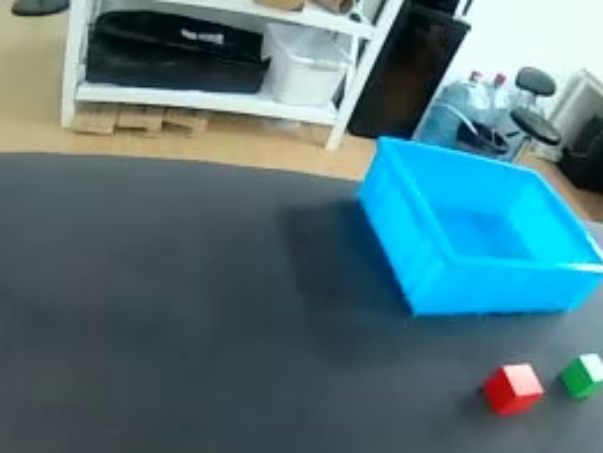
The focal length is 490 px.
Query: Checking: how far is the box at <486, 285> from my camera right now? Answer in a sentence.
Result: The camera sees the box at <486, 285> at a depth of 0.38 meters.
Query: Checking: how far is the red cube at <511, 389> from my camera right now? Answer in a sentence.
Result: The camera sees the red cube at <511, 389> at a depth of 0.32 meters.
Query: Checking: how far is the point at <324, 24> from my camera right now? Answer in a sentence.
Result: The camera sees the point at <324, 24> at a depth of 1.69 meters.
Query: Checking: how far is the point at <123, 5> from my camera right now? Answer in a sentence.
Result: The camera sees the point at <123, 5> at a depth of 1.80 meters.
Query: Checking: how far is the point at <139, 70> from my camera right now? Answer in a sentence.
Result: The camera sees the point at <139, 70> at a depth of 1.70 meters.
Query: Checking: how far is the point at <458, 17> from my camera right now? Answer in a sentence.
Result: The camera sees the point at <458, 17> at a depth of 2.00 meters.
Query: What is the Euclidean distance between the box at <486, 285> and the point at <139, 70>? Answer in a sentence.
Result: The box at <486, 285> and the point at <139, 70> are 1.66 meters apart.
